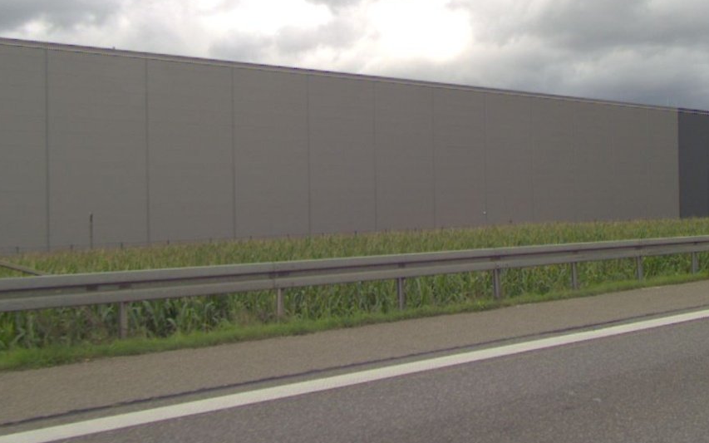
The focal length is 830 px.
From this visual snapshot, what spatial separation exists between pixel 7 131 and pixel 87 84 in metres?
6.48

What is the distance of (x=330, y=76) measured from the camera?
72415mm

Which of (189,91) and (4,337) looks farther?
(189,91)

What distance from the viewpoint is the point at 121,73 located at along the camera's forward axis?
2394 inches

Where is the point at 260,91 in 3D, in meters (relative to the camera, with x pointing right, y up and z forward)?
(-7.77, 10.33, 68.04)

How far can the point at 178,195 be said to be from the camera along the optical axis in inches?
2510

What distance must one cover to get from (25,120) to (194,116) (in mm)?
12760

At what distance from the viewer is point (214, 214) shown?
65652mm

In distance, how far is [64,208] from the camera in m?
58.6

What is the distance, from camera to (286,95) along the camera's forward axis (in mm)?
69519

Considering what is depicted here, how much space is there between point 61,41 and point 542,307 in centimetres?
5405

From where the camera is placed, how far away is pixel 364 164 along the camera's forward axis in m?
74.6

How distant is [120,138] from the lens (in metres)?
60.9

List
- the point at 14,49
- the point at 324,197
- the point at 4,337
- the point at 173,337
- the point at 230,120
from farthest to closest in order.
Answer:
the point at 324,197
the point at 230,120
the point at 14,49
the point at 173,337
the point at 4,337

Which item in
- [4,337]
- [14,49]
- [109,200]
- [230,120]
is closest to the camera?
[4,337]

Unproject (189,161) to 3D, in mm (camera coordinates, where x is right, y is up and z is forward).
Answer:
(-12855, 4542, 64317)

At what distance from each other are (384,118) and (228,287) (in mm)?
67626

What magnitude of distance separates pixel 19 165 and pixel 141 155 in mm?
8804

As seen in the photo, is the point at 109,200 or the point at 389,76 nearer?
the point at 109,200

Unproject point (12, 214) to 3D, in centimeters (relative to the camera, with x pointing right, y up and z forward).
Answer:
(-2313, 52, 5639)

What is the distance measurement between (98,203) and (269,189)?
14.5 meters

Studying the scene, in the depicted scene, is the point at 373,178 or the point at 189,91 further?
the point at 373,178

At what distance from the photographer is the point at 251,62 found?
67.6m
